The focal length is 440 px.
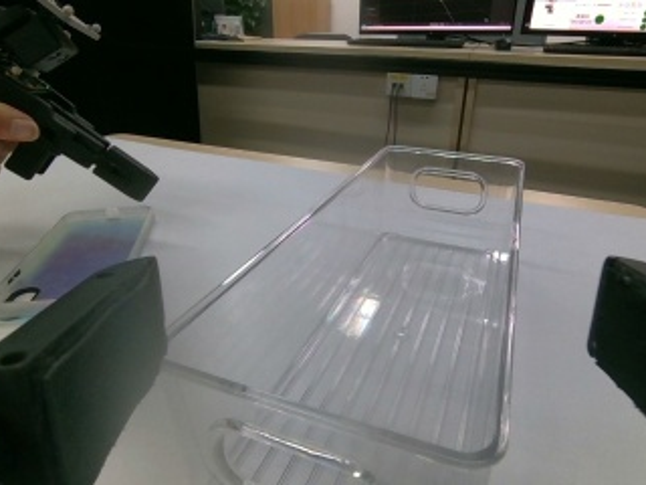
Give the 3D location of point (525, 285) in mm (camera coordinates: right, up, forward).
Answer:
(137, -29, 292)

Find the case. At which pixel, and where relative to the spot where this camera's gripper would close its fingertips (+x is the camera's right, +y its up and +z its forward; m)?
[61,259], offset (-0.203, -0.004, 0.212)

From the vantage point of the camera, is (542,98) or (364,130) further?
(364,130)

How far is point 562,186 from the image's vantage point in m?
1.420

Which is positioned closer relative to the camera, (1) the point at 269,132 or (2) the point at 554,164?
(2) the point at 554,164

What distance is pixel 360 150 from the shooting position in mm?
1601

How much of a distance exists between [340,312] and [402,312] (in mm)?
38

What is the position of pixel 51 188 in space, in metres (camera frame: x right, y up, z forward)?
(-0.280, 0.055, 0.457)

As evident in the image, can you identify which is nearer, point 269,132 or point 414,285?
point 414,285

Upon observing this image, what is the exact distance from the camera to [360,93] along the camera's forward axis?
1519mm

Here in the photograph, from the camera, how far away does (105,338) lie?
69 mm

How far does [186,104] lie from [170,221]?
1166 millimetres

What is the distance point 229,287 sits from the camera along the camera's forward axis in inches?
6.21

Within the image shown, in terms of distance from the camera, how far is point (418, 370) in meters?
0.224

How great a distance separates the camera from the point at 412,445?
97 mm

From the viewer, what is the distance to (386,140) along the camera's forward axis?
5.089 feet

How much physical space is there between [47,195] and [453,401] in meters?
0.429

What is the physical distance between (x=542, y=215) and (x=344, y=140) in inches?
50.08
